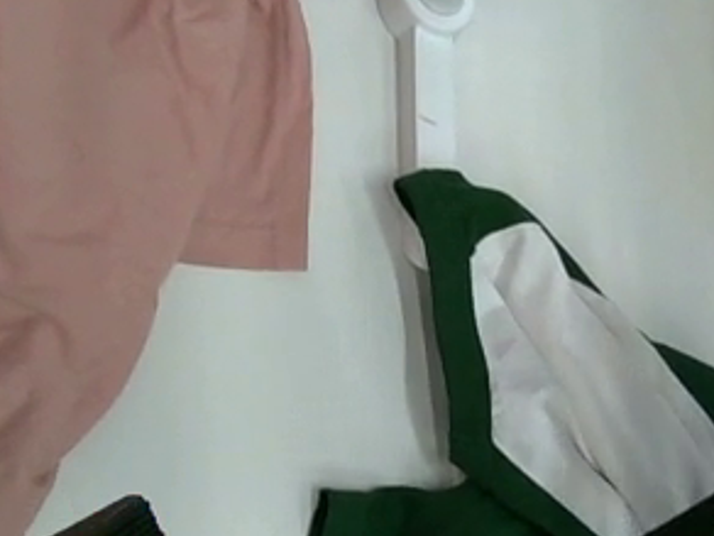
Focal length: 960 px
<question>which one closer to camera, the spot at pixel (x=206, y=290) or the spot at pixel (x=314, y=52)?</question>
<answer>spot at pixel (x=206, y=290)</answer>
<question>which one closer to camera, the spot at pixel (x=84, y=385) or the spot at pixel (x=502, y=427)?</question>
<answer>spot at pixel (x=84, y=385)</answer>
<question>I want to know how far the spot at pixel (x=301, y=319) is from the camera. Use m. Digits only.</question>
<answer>0.54</answer>
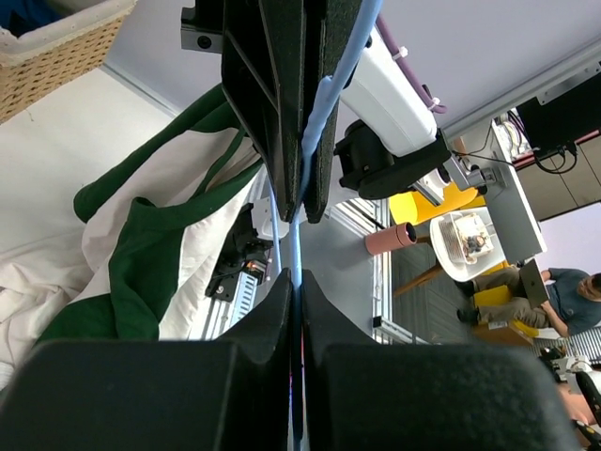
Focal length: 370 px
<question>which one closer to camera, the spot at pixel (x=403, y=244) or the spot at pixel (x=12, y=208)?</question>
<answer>spot at pixel (x=12, y=208)</answer>
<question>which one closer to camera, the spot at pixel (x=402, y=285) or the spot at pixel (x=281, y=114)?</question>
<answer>spot at pixel (x=281, y=114)</answer>
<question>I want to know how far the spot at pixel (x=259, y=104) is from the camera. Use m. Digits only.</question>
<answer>0.14</answer>
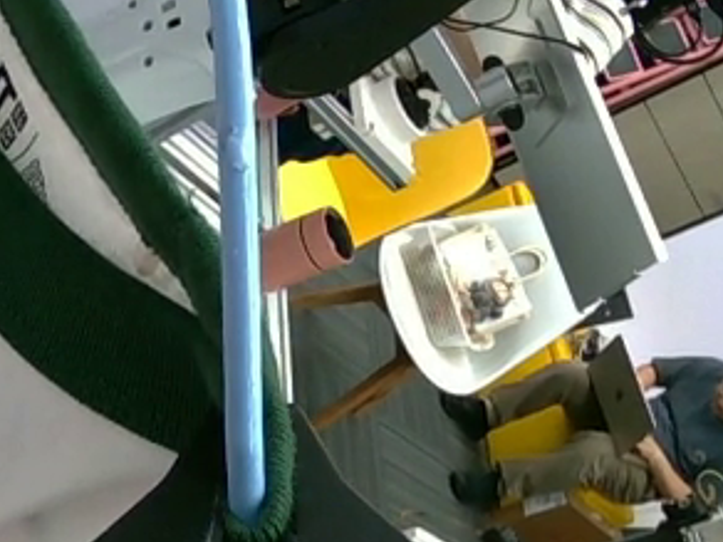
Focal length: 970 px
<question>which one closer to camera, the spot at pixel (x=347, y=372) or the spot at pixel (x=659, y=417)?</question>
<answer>spot at pixel (x=347, y=372)</answer>
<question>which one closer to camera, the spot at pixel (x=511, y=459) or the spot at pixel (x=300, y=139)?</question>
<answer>spot at pixel (x=300, y=139)</answer>
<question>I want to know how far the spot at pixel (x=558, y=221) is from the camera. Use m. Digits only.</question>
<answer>1.03</answer>
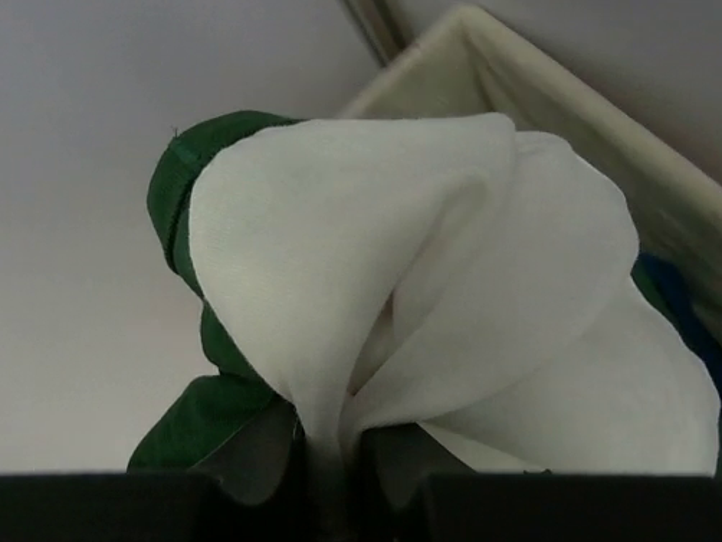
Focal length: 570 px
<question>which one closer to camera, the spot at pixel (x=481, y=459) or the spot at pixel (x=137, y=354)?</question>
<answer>spot at pixel (x=481, y=459)</answer>
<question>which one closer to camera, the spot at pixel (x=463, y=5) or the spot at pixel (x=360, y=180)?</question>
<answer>spot at pixel (x=360, y=180)</answer>
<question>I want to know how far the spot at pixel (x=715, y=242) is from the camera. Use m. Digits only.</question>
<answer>0.27</answer>
